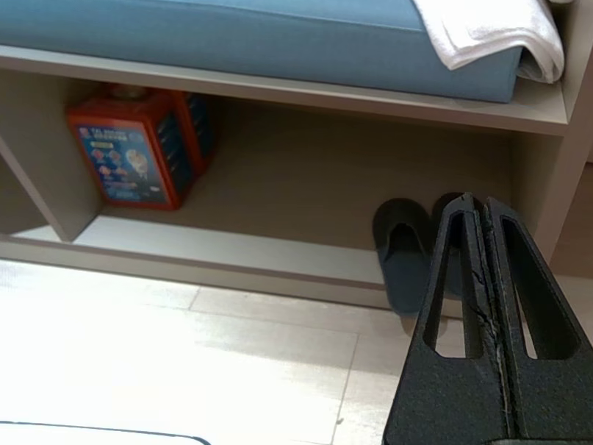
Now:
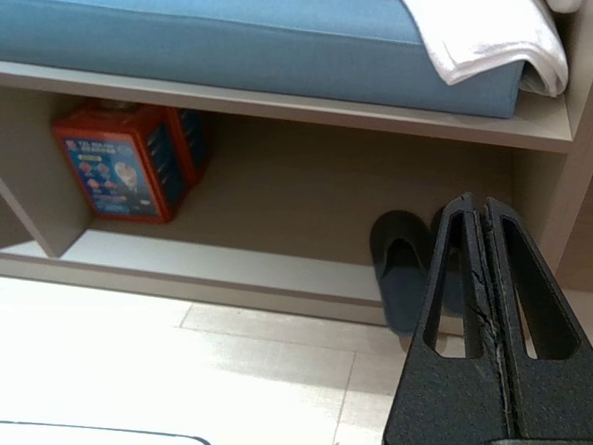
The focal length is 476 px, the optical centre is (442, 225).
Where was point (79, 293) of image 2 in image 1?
[91, 277]
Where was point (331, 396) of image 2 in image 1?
[335, 375]
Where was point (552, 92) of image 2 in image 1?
[549, 78]
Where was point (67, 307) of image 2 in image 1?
[79, 290]
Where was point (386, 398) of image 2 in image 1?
[389, 378]
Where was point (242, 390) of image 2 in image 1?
[250, 369]
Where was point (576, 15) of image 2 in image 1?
[572, 6]
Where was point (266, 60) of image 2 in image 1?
[276, 46]
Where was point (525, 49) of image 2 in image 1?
[522, 35]
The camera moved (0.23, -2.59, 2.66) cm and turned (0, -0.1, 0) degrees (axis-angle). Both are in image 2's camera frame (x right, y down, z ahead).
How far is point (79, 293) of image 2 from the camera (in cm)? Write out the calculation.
In image 1: (91, 277)
Lens distortion: small
Without the rotation = (91, 277) rotated by (0, 0.1, 0) degrees = (92, 277)
Shift in y = 277 - 293 = -16 px
Pixels from centre = 277 - 225 = 52 px
Depth = (focal length * move down - pixels from centre * move ahead) / shift = (476 * (-2.59) - 52 * 2.66) / (-16) = (-1232.84 - 138.32) / (-16) = -1371.16 / (-16) = 85.7 cm
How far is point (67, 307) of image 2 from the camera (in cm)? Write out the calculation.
In image 1: (79, 290)
Lens distortion: small
Without the rotation = (79, 290) rotated by (0, 0.1, 0) degrees = (80, 290)
Shift in y = 290 - 307 = -17 px
Pixels from centre = 290 - 225 = 65 px
Depth = (focal length * move down - pixels from centre * move ahead) / shift = (476 * (-2.59) - 65 * 2.66) / (-17) = (-1232.84 - 172.9) / (-17) = -1405.74 / (-17) = 82.7 cm
